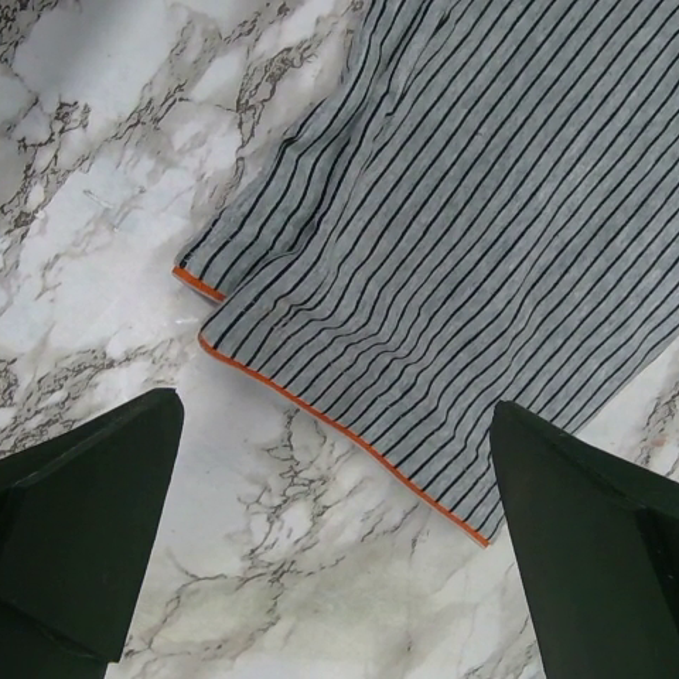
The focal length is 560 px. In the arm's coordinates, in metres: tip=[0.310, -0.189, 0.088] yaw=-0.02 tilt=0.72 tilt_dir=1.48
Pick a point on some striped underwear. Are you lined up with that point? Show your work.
Striped underwear: pixel (528, 184)
Spot straight below the gripper: (321, 365)
Error right in the picture ~ 0.081 m
Error up in the picture ~ 0.070 m
Picture right, in the arm's axes = (cos(yaw), sin(yaw)) = (cos(-0.02), sin(-0.02)) = (1.000, -0.020)
Picture up, in the arm's axes = (-sin(yaw), cos(yaw)) = (0.020, 1.000)
Move = error right * picture right + error up * picture up = 0.081 * (1.000, -0.020) + 0.070 * (0.020, 1.000) = (0.082, 0.068) m
New position = tip + move = (0.310, -0.189) + (0.082, 0.068) = (0.392, -0.121) m
Distance to move = sqrt(0.082**2 + 0.068**2) = 0.107 m
Lined up (within 0.02 m)? 0.107 >= 0.02, so no
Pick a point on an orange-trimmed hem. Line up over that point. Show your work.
Orange-trimmed hem: pixel (210, 350)
Spot straight below the gripper: (321, 365)
Error right in the picture ~ -0.042 m
Error up in the picture ~ 0.008 m
Picture right, in the arm's axes = (cos(yaw), sin(yaw)) = (cos(-0.02), sin(-0.02)) = (1.000, -0.020)
Picture up, in the arm's axes = (-sin(yaw), cos(yaw)) = (0.020, 1.000)
Move = error right * picture right + error up * picture up = -0.042 * (1.000, -0.020) + 0.008 * (0.020, 1.000) = (-0.042, 0.009) m
New position = tip + move = (0.310, -0.189) + (-0.042, 0.009) = (0.268, -0.180) m
Distance to move = sqrt((-0.042)**2 + 0.009**2) = 0.043 m
Lined up before the move (within 0.02 m)? 0.043 >= 0.02, so no
